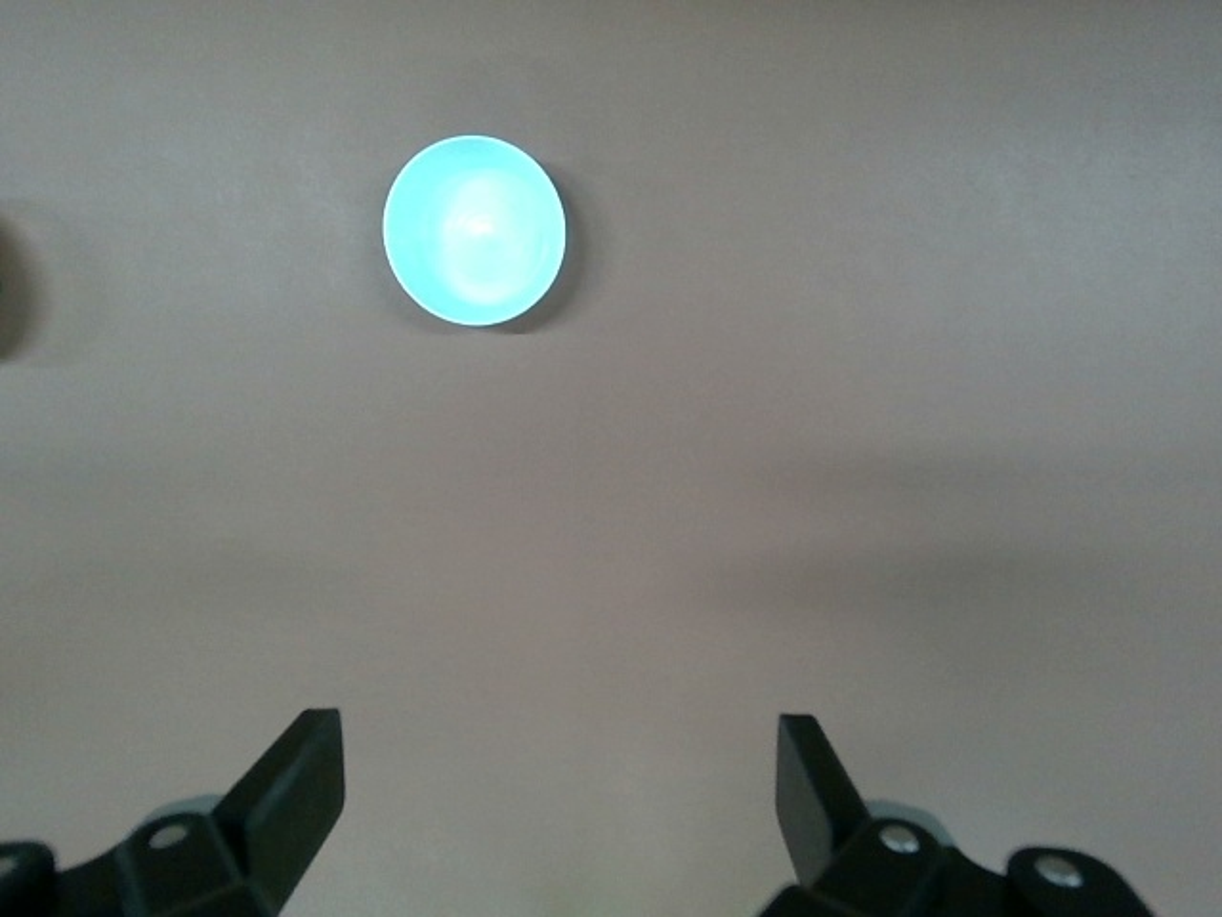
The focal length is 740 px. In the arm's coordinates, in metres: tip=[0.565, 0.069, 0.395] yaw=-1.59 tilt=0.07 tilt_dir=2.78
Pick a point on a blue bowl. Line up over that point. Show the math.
Blue bowl: pixel (472, 220)
Where the gripper would land: (607, 447)
Offset right in the picture ≈ -0.093 m
Offset up in the picture ≈ 0.162 m
Picture right, in the arm's axes = (cos(yaw), sin(yaw)) = (cos(-1.59), sin(-1.59)) = (-0.019, -1.000)
Picture up, in the arm's axes = (-sin(yaw), cos(yaw)) = (1.000, -0.019)
Move = offset right × picture right + offset up × picture up = -0.093 × (-0.019, -1.000) + 0.162 × (1.000, -0.019) = (0.164, 0.090) m
Target = tip + move = (0.565, 0.069) + (0.164, 0.090) = (0.729, 0.159) m
Length of the move = √(0.164² + 0.090²) = 0.187 m
Lined up before the move (within 0.02 m)? 0.187 ≥ 0.02, so no
